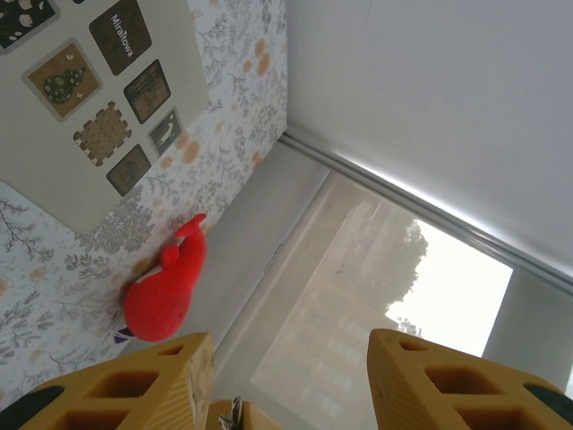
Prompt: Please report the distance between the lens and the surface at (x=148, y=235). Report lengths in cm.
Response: 55.1

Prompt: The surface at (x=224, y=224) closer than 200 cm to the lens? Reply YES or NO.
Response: YES

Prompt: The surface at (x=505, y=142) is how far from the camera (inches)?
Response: 24.0

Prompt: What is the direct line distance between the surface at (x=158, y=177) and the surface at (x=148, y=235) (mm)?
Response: 107

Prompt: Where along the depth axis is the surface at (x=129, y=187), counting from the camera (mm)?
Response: 315

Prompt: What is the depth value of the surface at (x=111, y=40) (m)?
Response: 0.223

